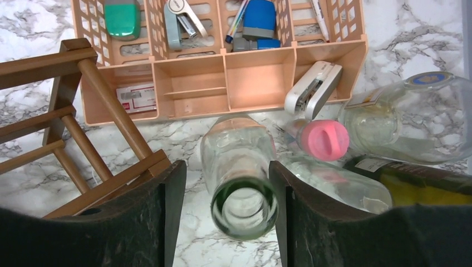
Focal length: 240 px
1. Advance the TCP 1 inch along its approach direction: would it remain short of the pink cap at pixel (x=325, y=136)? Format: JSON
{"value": true}
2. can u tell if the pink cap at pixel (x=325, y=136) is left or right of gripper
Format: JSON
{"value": "right"}
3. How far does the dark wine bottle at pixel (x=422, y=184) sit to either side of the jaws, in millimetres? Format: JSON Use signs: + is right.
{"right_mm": 174}
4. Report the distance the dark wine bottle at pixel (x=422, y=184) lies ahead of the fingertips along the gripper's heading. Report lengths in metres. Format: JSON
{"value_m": 0.024}
